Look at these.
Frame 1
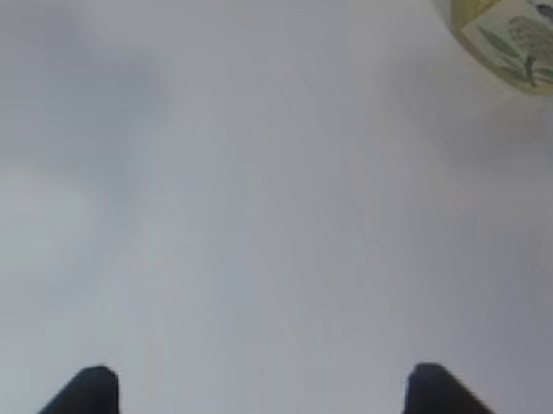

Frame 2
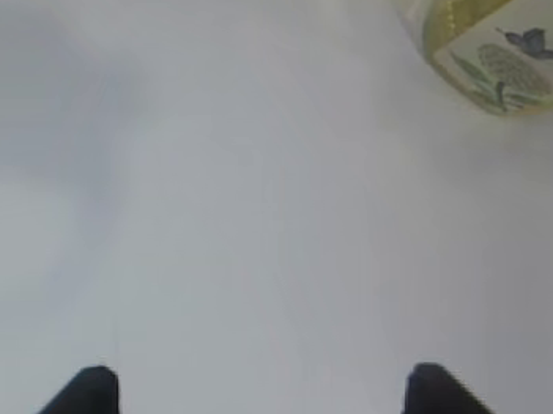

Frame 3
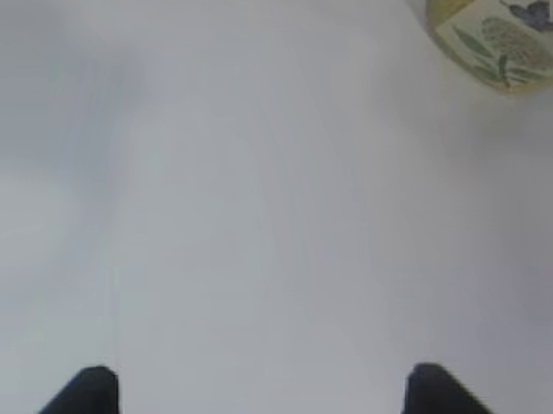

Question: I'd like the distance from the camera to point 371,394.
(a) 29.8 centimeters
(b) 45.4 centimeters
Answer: a

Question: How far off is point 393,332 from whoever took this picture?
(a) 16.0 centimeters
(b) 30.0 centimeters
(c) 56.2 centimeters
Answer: b

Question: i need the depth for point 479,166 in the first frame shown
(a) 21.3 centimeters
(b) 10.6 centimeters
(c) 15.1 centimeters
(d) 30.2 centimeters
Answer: d

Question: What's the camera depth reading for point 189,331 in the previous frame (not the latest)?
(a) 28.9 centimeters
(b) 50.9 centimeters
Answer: a

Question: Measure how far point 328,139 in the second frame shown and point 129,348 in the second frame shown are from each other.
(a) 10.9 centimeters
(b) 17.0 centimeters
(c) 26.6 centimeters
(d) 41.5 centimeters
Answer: a

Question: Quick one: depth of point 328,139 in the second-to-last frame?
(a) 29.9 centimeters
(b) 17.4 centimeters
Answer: a

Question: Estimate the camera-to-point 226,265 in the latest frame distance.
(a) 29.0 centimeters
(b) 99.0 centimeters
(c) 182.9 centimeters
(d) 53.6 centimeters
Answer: a

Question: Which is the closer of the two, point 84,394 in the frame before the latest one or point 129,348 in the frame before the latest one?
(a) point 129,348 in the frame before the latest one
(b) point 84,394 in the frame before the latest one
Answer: b

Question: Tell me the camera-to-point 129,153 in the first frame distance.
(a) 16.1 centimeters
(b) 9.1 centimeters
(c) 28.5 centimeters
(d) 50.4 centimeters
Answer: c

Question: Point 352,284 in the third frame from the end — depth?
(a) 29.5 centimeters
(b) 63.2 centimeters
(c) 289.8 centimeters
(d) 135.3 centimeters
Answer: a

